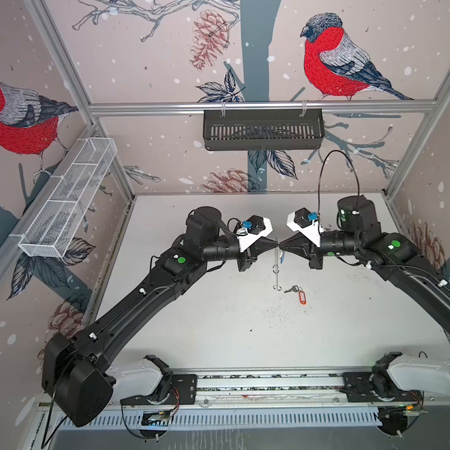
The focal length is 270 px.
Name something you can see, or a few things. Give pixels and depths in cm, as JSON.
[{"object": "horizontal aluminium frame bar", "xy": [357, 107], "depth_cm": 97.2}, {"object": "black hanging wire basket", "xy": [239, 131], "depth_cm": 109.9}]
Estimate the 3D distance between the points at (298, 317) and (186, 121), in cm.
81.2
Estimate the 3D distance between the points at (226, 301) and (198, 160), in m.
0.603
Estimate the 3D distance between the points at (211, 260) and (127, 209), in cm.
82.9
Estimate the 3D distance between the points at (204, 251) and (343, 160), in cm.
83.6
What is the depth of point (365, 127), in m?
1.049
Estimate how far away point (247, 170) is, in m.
1.223
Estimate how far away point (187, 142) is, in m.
1.106
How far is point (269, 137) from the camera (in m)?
1.087
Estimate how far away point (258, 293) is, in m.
0.943
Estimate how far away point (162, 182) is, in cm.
125.6
